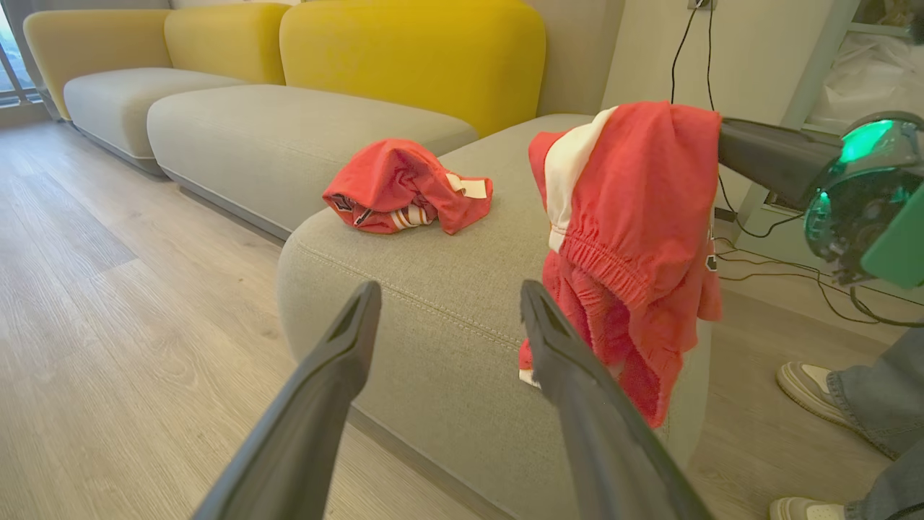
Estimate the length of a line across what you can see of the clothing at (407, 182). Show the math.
Real size ≈ 10.5 cm
Opposite edges: (407, 140), (407, 227)
Apparent size = 227 - 140 = 87 px
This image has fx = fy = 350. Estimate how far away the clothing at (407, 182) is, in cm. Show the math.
Depth = focal length * real size / apparent size = 350 * 10.5 / 87 = 42.2 cm
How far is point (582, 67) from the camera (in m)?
1.174
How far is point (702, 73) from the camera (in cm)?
113.2
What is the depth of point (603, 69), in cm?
122.7
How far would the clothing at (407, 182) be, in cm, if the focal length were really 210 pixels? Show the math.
Depth = focal length * real size / apparent size = 210 * 10.5 / 87 = 25.3 cm
